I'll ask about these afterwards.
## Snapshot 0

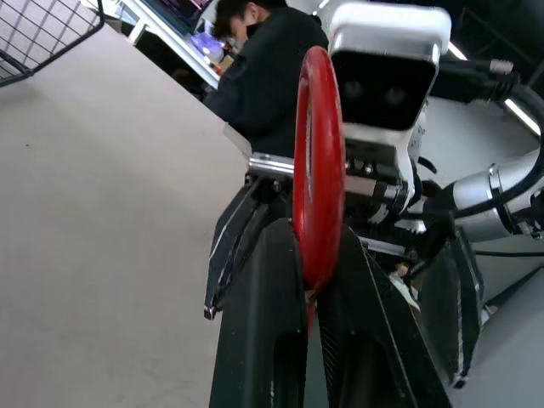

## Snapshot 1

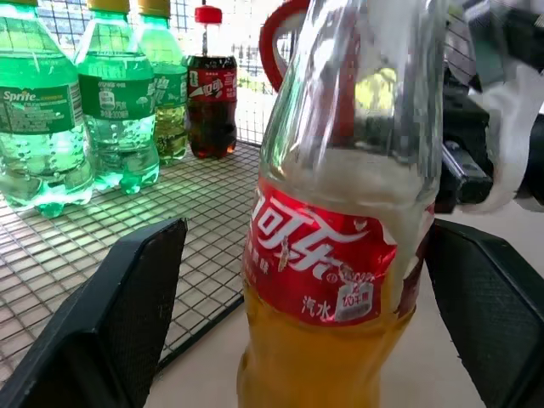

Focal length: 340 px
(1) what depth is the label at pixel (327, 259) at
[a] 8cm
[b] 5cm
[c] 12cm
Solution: [a] 8cm
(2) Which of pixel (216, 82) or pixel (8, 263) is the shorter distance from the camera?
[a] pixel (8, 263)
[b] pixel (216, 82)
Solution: [a] pixel (8, 263)
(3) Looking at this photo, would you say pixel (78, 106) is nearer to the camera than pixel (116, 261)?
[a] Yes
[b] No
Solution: [b] No
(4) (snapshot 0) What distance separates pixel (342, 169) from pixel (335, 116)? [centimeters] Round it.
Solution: 1cm
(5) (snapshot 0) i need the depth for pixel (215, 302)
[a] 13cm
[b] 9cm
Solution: [a] 13cm
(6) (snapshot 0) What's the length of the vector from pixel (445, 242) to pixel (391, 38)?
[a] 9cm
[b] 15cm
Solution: [a] 9cm
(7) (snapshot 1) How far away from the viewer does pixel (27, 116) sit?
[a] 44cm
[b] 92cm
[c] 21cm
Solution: [c] 21cm
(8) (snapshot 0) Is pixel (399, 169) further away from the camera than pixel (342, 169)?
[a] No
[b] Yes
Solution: [b] Yes
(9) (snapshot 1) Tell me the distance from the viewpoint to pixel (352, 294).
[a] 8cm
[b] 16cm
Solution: [a] 8cm
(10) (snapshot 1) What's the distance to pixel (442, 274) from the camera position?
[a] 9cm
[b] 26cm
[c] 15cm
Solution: [a] 9cm
